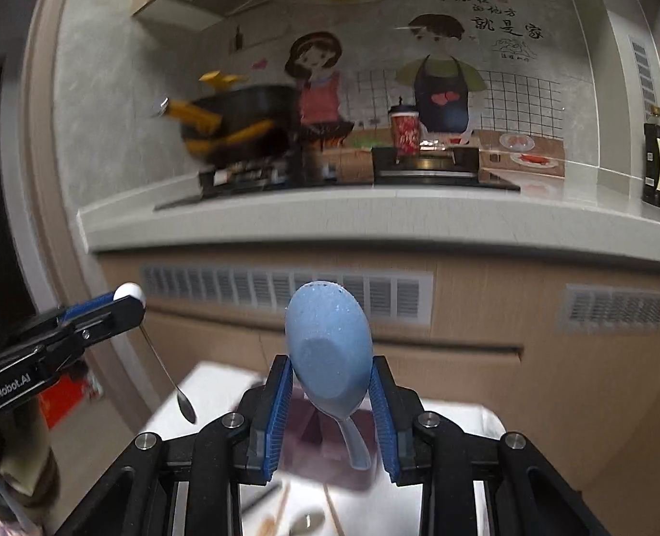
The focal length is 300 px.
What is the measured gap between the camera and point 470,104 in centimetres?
70.0

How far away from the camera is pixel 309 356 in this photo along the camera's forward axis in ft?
0.333

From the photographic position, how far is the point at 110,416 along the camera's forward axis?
0.979 meters

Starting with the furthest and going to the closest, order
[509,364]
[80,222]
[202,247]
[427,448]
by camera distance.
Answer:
[80,222], [202,247], [509,364], [427,448]

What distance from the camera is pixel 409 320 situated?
1.308 ft

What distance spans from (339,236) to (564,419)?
20.87 inches

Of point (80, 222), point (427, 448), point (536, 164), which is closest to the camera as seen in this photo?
point (427, 448)

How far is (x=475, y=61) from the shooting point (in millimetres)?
634

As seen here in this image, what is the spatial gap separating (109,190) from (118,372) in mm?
517

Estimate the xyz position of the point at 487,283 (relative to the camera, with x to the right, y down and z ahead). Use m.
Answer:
(0.203, 0.017, 0.342)

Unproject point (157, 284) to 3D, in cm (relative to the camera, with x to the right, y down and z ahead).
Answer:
(-36.6, 3.0, 55.2)

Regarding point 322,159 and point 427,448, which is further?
point 322,159

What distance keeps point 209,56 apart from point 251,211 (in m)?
0.958

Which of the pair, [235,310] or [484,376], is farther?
[235,310]

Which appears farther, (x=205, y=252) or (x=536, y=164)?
(x=536, y=164)

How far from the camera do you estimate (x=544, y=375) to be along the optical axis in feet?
1.163

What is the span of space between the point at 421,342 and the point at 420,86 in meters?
0.731

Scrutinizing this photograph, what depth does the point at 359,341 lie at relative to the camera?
102mm

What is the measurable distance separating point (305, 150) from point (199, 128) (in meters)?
0.471

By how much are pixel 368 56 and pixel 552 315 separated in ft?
2.756

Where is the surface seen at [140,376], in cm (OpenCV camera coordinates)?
(-58.8, 32.5, 73.2)

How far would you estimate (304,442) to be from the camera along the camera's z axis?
0.943 feet

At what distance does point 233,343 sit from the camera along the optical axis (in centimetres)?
54.0
